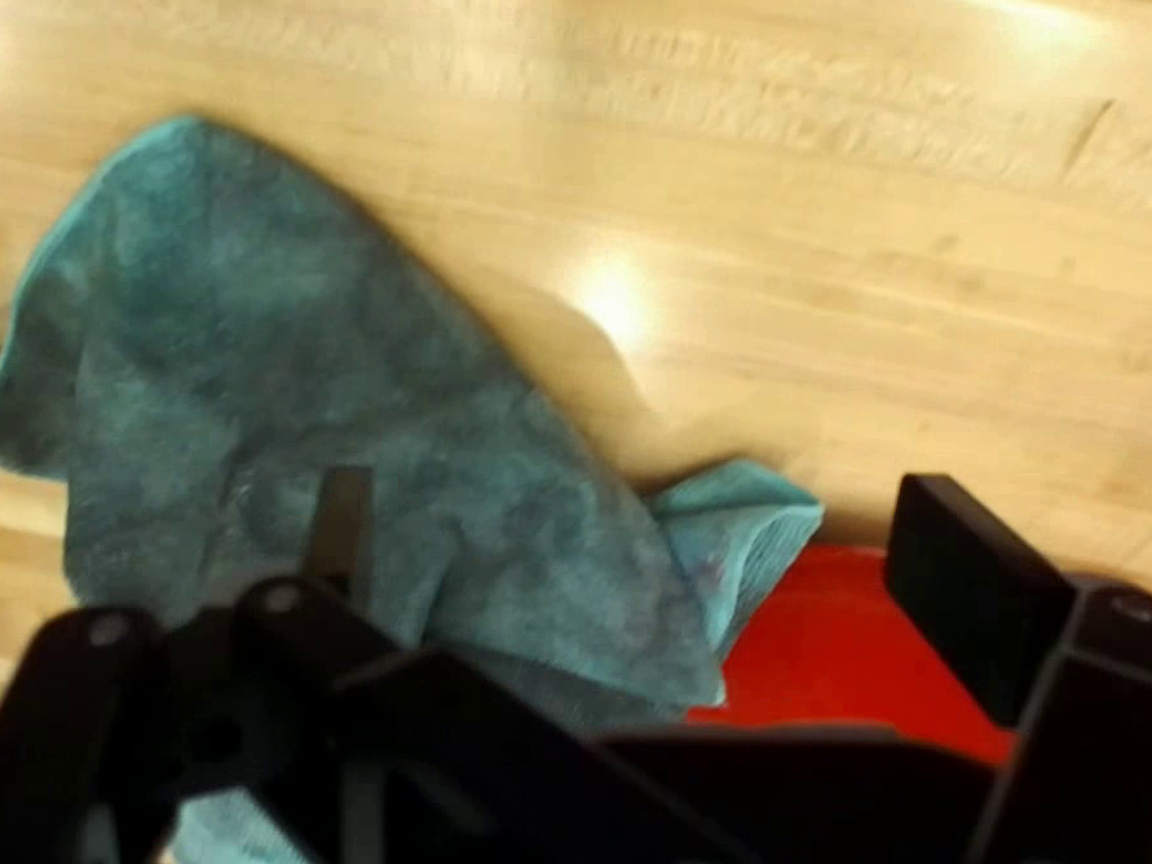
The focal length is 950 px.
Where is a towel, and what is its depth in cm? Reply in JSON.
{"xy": [305, 362], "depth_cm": 32.0}
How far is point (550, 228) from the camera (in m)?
0.307
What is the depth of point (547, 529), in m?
0.299
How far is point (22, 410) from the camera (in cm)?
37.1
